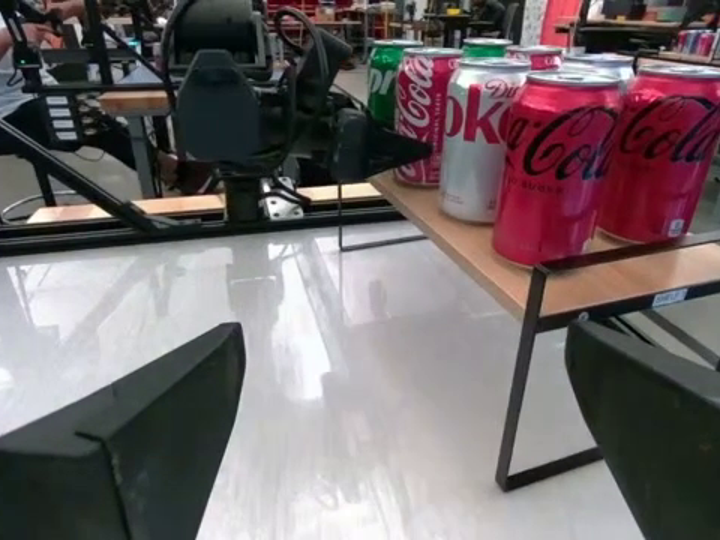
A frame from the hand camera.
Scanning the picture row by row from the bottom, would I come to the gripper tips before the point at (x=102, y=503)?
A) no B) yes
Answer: A)
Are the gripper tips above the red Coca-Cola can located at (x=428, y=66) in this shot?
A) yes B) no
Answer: B)
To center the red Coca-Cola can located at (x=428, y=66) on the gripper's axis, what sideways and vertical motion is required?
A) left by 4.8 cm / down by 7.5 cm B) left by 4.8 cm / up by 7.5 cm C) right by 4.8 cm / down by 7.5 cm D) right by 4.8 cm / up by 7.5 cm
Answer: D)
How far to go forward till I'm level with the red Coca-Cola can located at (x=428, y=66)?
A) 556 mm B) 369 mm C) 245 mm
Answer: B)
